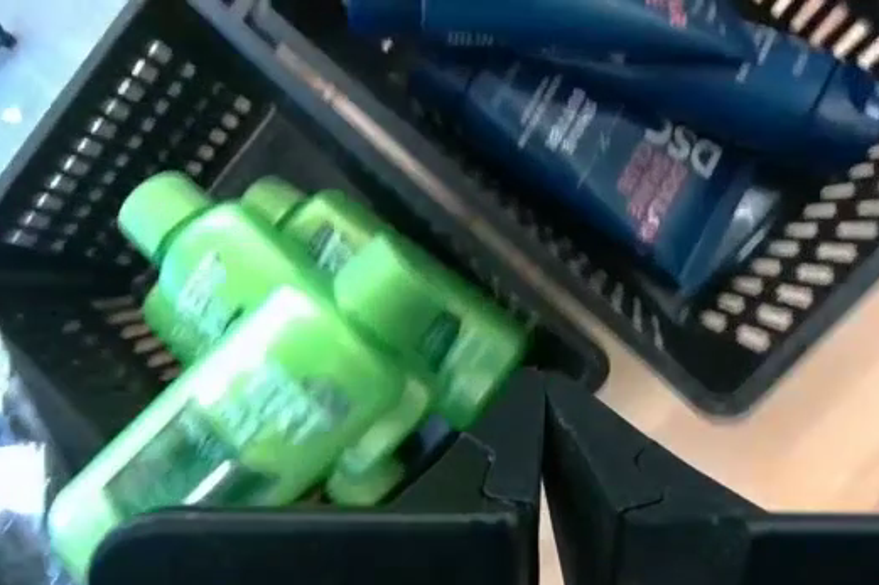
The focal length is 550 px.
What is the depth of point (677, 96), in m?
0.146
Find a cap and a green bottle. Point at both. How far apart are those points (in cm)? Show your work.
Cap: at (169, 199), depth ≈ 14.5 cm
Green bottle: at (248, 430), depth ≈ 11.4 cm
Gap across the image ≈ 6.5 cm
Depth gap = 14.5 − 11.4 = 3.1 cm
Straight-line distance = √(gap across the image² + depth gap²) = √(6.5² + 3.1²) = 7.2 cm
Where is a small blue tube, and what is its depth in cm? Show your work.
Position in the image: (614, 31)
Opposite edges: (356, 32), (744, 32)
Size in the image = 744 − 356 = 388 px
Actual size ≈ 9.7 cm
Distance = focal length × actual size ÷ size in the image = 550 × 9.7 ÷ 388 = 13.8 cm
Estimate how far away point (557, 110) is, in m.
0.151
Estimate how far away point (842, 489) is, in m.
0.165
